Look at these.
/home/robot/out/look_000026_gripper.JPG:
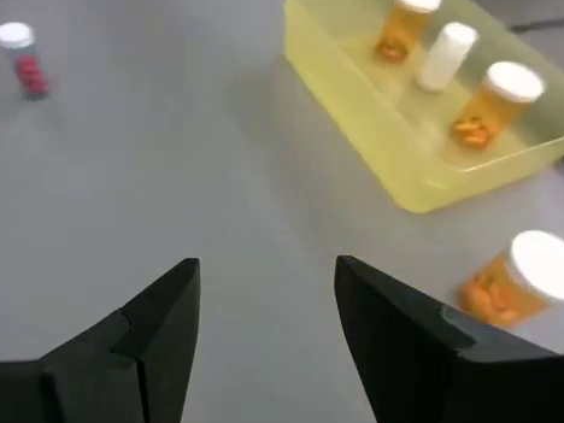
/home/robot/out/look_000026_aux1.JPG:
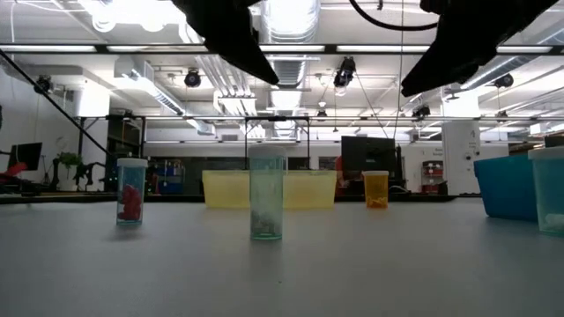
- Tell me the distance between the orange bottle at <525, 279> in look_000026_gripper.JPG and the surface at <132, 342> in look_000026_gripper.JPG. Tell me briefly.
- Roughly 24.3 cm.
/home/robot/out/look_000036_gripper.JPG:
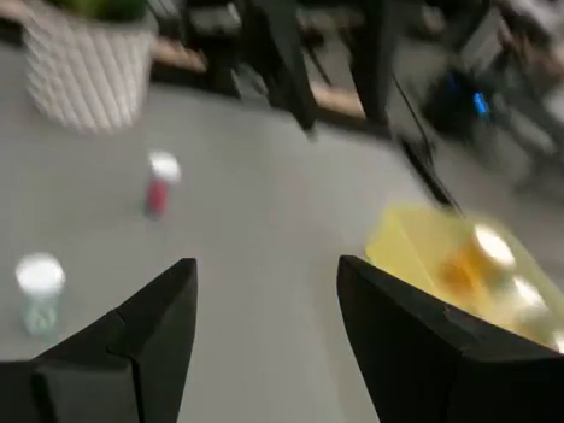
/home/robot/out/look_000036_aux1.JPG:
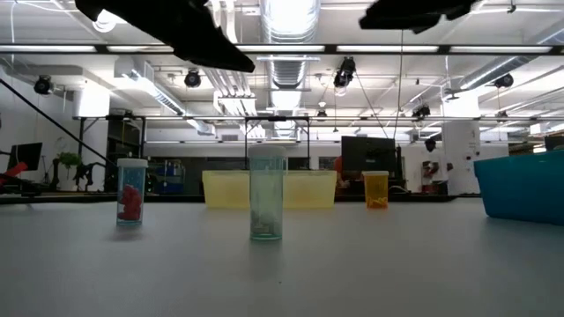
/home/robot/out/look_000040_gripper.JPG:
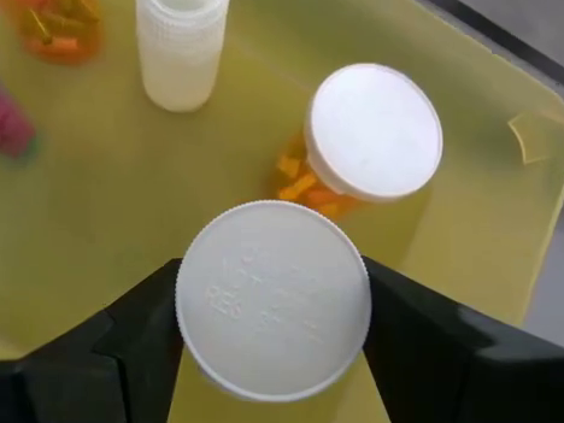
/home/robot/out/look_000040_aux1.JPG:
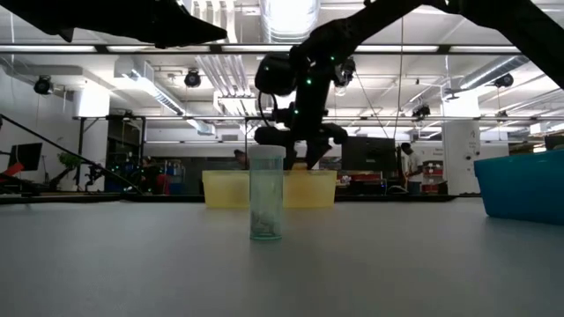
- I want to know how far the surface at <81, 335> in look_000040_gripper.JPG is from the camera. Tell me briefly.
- 6.2 cm or so.
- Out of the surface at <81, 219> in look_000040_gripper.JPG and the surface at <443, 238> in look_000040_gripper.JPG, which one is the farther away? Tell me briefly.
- The surface at <443, 238> in look_000040_gripper.JPG lies farther out.
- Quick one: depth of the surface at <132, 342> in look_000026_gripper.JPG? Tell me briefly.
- The depth is 6.1 cm.
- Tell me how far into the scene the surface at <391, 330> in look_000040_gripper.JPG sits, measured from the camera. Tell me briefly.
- About 8.9 cm.
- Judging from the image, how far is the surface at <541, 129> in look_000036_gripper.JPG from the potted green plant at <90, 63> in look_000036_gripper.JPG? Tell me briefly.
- Roughly 359.0 cm.
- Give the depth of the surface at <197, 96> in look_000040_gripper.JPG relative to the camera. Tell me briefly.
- About 17.0 cm.
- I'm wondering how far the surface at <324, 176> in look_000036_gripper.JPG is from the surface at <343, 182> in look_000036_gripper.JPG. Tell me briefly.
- Roughly 2.8 cm in a straight line.
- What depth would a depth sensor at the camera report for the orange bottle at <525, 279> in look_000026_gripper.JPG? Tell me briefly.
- Approximately 24.0 cm.
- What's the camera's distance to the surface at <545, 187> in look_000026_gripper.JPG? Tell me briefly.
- I'd estimate 38.4 cm.
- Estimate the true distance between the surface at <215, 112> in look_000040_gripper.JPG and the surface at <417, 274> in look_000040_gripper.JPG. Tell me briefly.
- Somewhere around 11.8 cm.
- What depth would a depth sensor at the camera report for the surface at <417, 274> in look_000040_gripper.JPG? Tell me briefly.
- It's roughly 18.1 cm from the lens.
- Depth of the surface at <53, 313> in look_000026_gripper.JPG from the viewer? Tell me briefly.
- 22.9 cm or so.
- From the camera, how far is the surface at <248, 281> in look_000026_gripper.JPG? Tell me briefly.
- Depth: 27.0 cm.
